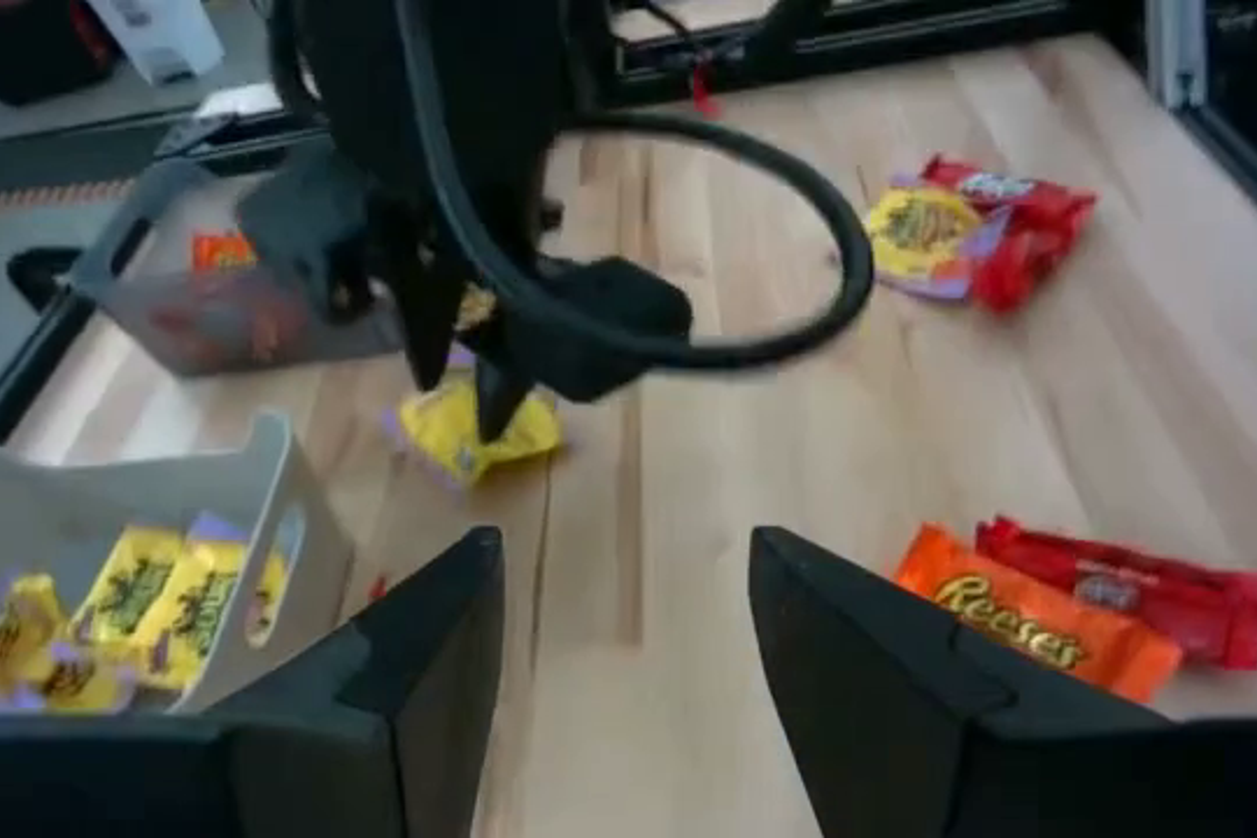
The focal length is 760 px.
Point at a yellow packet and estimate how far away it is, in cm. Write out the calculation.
Pixel: (147, 550)
Edge pixels: (94, 644), (163, 528)
Size in the image = sqrt((163 - 94)^2 + (644 - 528)^2) = 135 px
True size ≈ 5.9 cm
Depth = focal length * true size / size in the image = 760 * 5.9 / 135 = 33.2 cm
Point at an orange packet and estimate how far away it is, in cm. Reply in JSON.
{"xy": [1095, 643], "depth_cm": 24.3}
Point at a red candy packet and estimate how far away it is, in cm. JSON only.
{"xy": [1202, 606], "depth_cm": 25.2}
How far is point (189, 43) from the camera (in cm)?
324.8
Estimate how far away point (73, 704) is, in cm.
32.1
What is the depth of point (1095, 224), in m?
0.399
